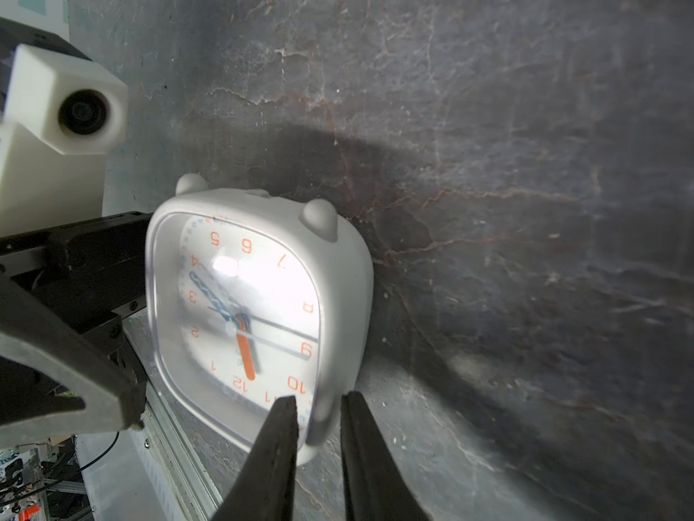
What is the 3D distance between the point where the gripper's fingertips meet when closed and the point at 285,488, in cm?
2.9

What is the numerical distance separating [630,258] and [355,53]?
0.345 feet

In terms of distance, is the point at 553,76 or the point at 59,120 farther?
the point at 59,120

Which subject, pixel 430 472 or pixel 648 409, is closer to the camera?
pixel 648 409

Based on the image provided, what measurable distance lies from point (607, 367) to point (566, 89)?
0.067m

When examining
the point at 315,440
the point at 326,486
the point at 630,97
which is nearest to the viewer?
the point at 630,97

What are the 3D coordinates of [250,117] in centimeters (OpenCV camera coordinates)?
(-5.4, -7.4, 15.4)

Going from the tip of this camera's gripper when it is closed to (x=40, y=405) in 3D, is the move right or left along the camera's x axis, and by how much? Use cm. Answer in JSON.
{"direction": "left", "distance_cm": 11.2}

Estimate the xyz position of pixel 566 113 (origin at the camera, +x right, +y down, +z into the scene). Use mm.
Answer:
(56, -35, 80)

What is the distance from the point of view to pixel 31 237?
0.407 feet

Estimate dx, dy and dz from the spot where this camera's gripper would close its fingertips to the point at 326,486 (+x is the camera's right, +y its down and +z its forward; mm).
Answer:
(-2, 58, 53)

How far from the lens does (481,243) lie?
9.5 cm

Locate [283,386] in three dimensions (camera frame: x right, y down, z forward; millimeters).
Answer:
(-27, 49, 121)

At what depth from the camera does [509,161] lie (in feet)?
0.290

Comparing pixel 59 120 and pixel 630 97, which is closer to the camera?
pixel 630 97

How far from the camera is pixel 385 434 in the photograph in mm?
125

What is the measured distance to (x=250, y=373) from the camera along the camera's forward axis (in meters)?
0.128

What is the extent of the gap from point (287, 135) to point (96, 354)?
0.116m

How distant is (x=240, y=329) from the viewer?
124mm

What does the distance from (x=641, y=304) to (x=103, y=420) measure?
0.163 m

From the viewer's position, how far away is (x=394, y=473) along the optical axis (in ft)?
0.225

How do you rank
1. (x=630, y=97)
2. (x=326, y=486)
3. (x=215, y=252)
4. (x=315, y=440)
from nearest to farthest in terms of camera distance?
(x=630, y=97), (x=315, y=440), (x=215, y=252), (x=326, y=486)

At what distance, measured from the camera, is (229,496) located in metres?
0.060

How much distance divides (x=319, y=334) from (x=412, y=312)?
39 millimetres

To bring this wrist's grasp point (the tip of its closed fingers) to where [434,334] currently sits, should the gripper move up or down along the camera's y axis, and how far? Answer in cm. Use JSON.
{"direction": "up", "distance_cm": 2.4}

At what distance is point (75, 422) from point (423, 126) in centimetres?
15.9

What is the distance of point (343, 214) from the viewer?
0.407 feet
